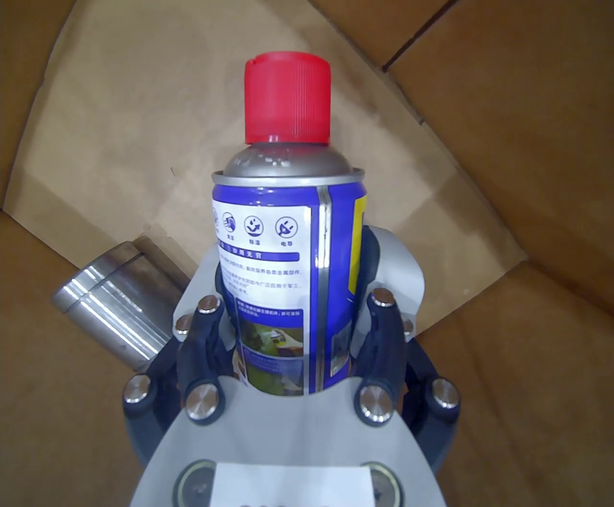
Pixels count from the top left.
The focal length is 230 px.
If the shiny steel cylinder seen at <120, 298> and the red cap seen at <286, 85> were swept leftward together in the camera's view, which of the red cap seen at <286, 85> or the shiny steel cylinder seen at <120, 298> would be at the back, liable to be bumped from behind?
the red cap
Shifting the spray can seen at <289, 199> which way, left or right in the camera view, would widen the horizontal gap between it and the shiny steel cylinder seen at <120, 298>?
right
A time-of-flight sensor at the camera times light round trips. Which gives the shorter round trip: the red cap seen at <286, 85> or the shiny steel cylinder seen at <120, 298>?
the red cap
